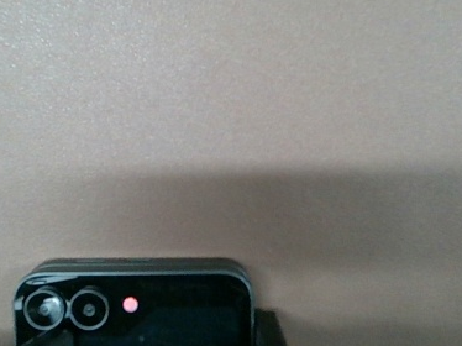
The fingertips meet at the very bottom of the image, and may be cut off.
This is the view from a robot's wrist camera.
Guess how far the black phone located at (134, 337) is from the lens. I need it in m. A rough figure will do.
0.14 meters

